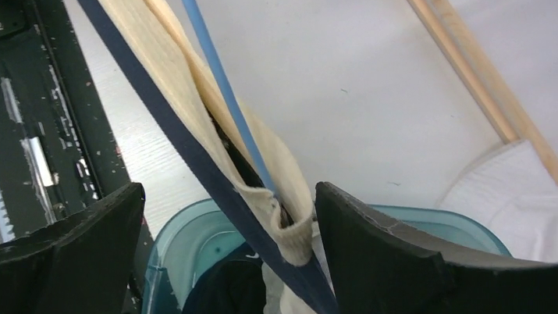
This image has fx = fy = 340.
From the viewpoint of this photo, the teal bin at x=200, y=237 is 41.8 cm away.
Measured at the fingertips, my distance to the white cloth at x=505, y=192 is 40.6 cm.
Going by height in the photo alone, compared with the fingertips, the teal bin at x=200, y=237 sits lower.
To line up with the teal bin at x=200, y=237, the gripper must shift left.
